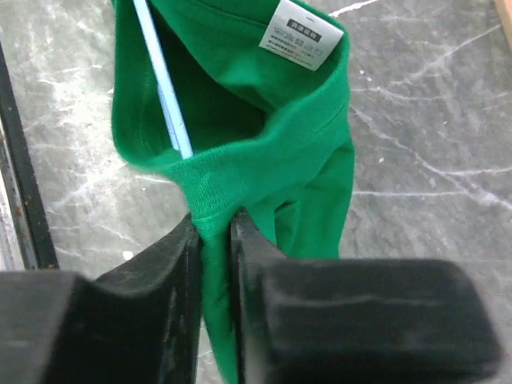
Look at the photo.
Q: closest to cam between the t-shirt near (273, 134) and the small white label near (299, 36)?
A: The t-shirt
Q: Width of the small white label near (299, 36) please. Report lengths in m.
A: About 0.030 m
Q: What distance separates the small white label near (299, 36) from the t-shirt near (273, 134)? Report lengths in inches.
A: About 2.1 in
